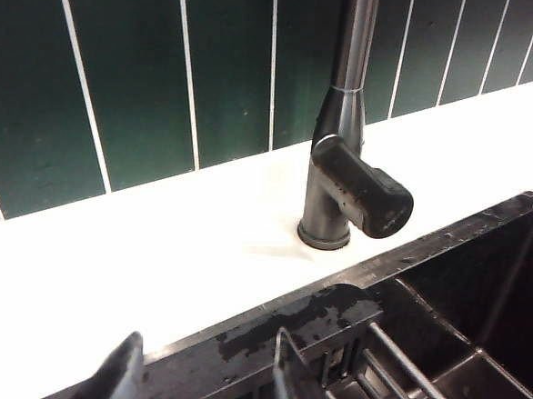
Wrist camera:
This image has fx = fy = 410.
Operator: What's the z-distance of the faucet from the camera?
Robot: about 26.1 centimeters
Operator: lateral delta fingertips to the faucet
Robot: 7.0 centimeters to the right
